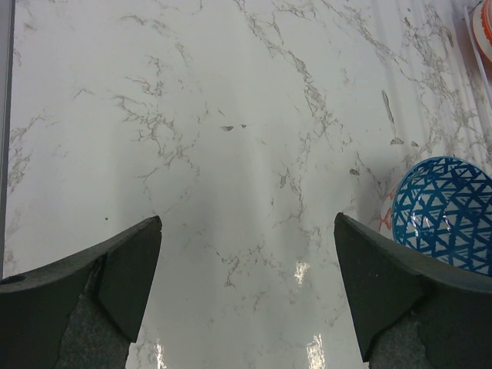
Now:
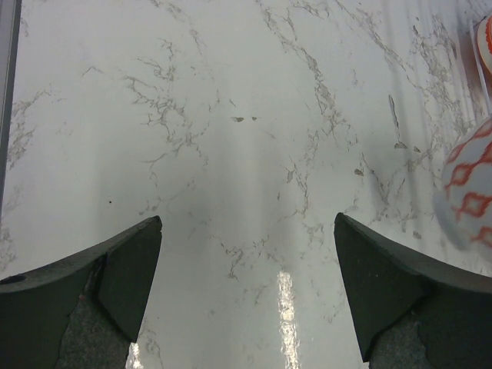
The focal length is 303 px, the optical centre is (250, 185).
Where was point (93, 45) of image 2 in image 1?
[82, 68]
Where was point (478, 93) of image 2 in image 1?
[478, 80]
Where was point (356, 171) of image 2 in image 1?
[351, 170]
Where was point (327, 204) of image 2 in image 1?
[323, 207]
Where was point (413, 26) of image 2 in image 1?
[405, 18]
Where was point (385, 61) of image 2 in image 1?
[376, 56]
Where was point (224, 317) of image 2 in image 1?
[223, 325]
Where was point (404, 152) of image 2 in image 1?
[401, 148]
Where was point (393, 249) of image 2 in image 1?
on the gripper
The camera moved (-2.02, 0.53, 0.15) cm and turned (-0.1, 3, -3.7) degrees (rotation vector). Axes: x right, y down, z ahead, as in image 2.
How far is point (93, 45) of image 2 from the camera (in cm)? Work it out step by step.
Same point in image 1: (82, 68)
Lens distortion: small
With the camera's turn undone = (82, 68) rotated by (0.1, -3, 3.7) degrees = (69, 52)
Disparity in x = 69 - 93 = -24 px
Pixels from centre = 69 - 250 = -181 px
Depth = (focal length × move right - pixels from centre × move ahead) / disparity = (303 × (-2.02) - (-181) × 0.15) / (-24) = (-612.06 - (-27.15)) / (-24) = -584.91 / (-24) = 24.4 cm
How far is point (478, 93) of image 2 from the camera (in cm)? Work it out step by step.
Same point in image 1: (478, 80)
Lens distortion: small
With the camera's turn undone = (478, 80) rotated by (0.1, -3, 3.7) degrees = (460, 97)
Disparity in x = 460 - 478 = -18 px
Pixels from centre = 460 - 250 = 210 px
Depth = (focal length × move right - pixels from centre × move ahead) / disparity = (303 × (-2.02) - 210 × 0.15) / (-18) = (-612.06 - 31.5) / (-18) = -643.56 / (-18) = 35.8 cm
